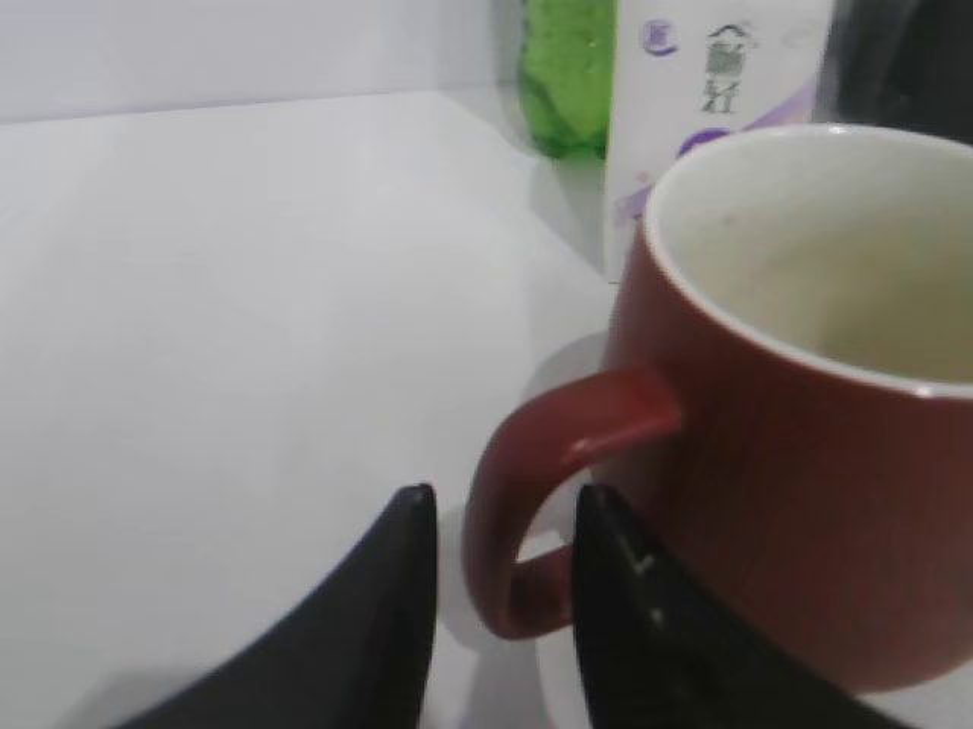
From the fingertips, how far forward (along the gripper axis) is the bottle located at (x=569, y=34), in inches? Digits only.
8.2

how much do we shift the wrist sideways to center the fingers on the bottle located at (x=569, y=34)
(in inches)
1.1 right

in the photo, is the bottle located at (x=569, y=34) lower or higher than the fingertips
higher

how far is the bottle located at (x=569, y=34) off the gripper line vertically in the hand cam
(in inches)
3.1 up

